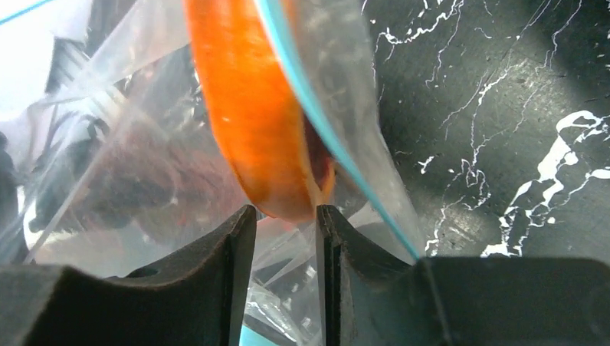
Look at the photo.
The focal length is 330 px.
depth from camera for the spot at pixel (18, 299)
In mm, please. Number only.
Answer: 32
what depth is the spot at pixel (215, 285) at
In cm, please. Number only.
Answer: 9.3
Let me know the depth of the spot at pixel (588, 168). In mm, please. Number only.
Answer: 214
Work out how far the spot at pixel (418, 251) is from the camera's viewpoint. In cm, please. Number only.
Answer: 27.3
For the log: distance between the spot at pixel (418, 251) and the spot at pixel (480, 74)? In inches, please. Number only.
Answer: 5.7
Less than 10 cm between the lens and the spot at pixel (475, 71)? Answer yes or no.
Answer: No
